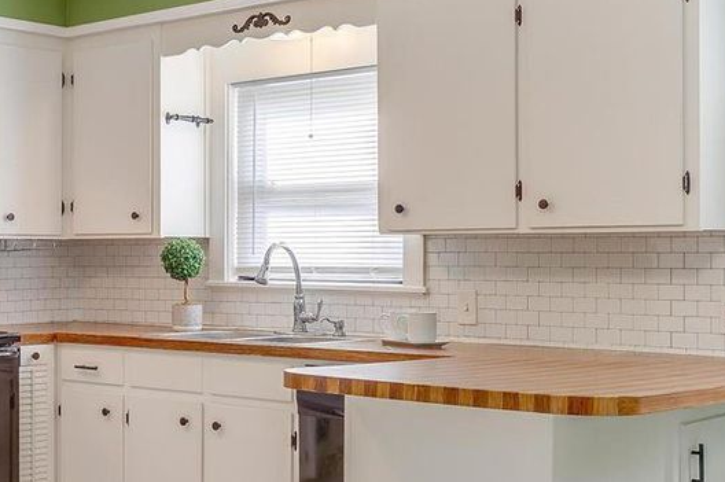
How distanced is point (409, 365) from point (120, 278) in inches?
105

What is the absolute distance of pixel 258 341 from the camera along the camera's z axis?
4.46 m

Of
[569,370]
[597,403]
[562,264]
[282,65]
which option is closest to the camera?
[597,403]

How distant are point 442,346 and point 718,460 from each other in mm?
1046

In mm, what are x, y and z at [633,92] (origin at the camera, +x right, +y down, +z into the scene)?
(813, -446, 3779)

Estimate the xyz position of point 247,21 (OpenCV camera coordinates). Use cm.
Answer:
(-45, -86, 479)

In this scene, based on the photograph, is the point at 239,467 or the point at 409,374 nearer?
the point at 409,374

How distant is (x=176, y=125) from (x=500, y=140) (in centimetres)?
169

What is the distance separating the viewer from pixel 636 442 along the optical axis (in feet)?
10.2

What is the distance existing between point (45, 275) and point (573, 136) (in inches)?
111

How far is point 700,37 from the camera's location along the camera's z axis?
3693 millimetres

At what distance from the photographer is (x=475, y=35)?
4104mm

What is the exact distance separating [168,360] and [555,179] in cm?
161

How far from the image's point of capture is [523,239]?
14.3 feet

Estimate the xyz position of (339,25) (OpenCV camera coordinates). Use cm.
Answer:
(-8, -79, 453)

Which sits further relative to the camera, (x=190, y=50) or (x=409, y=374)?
(x=190, y=50)

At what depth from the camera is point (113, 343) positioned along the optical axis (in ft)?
15.6

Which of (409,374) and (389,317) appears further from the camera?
(389,317)

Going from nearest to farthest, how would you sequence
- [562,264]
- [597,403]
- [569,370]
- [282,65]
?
[597,403], [569,370], [562,264], [282,65]

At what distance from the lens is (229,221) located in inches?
210

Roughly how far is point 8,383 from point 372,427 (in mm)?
2120

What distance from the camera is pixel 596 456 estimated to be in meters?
2.91

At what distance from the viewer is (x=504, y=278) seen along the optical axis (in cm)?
441
